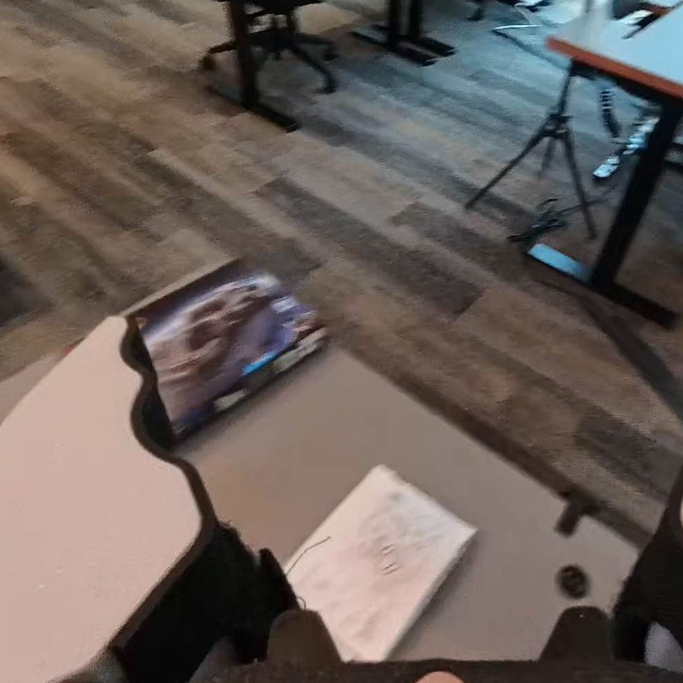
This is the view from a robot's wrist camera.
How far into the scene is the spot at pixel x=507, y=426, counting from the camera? 148.4 cm.
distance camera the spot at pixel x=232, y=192 223.0 cm.
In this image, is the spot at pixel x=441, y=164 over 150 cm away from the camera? Yes.
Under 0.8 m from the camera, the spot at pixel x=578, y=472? No.
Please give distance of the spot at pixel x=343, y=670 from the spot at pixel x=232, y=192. 229.4 cm.
